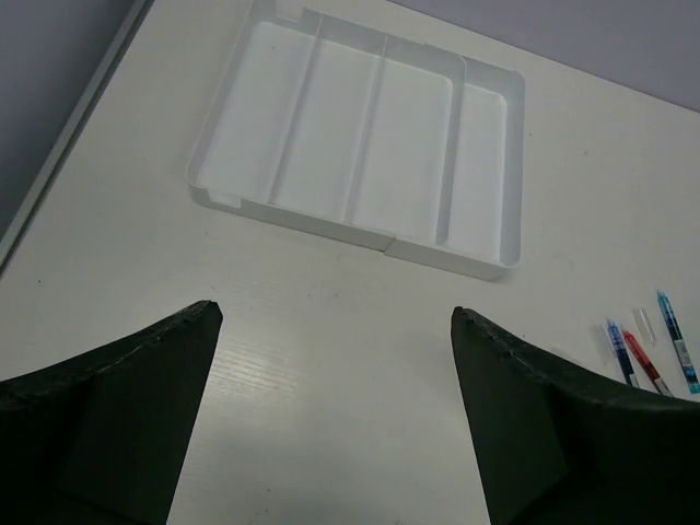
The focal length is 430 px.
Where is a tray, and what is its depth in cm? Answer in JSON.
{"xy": [348, 131], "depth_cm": 48.9}
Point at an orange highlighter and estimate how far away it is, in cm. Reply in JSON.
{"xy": [636, 349], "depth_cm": 47.3}
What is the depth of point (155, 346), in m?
0.104
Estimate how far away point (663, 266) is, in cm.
52.5
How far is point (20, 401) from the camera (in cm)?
6.4
